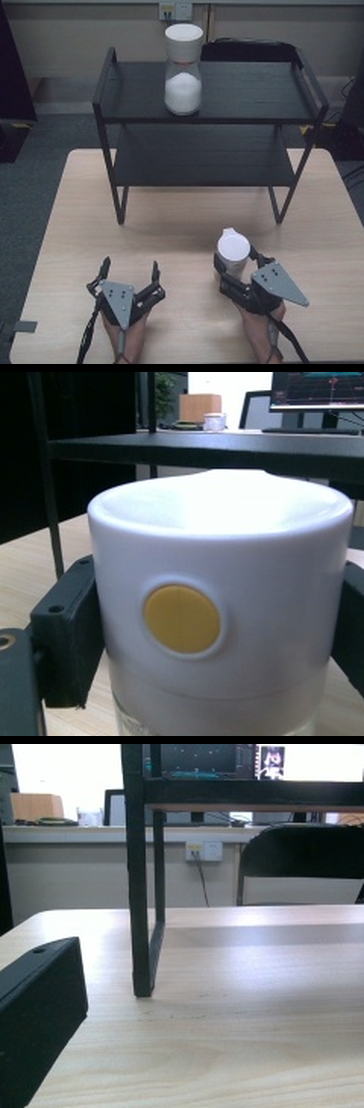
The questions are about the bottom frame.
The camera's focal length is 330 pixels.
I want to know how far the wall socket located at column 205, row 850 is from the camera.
1502 millimetres
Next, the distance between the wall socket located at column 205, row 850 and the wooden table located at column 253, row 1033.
1368 millimetres
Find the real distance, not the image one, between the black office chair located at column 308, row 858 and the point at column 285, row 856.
71 millimetres
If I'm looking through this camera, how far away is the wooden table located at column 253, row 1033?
197 millimetres
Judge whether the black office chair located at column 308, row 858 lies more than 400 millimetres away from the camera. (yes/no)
Yes
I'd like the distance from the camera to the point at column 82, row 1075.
166 millimetres
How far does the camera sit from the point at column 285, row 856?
976 millimetres
